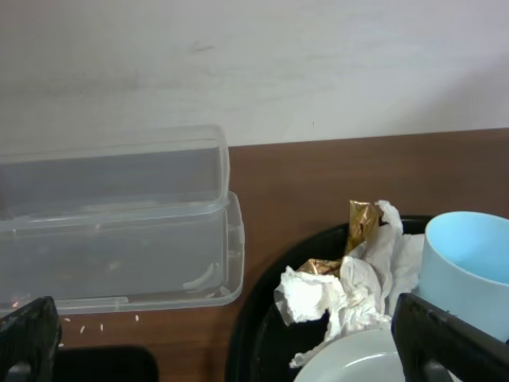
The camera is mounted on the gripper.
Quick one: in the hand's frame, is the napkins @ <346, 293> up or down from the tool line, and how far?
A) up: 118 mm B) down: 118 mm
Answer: B
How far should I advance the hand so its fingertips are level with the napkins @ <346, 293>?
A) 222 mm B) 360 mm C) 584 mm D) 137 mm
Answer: D
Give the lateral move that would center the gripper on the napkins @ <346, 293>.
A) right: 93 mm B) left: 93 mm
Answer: A
